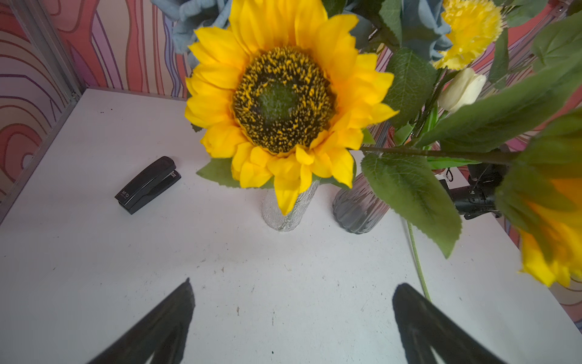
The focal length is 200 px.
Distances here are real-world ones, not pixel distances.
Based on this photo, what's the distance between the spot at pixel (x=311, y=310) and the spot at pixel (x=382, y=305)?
14.2 centimetres or so.
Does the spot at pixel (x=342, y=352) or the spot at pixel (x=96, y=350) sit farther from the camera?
The spot at pixel (x=342, y=352) is farther.
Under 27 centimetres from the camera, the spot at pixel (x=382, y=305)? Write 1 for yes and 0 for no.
0
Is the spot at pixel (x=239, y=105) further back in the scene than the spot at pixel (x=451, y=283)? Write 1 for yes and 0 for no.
0
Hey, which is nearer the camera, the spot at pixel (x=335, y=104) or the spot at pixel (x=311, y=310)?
The nearer one is the spot at pixel (x=335, y=104).
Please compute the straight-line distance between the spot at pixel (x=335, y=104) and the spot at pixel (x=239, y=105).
Roughly 5.0 centimetres in a straight line.
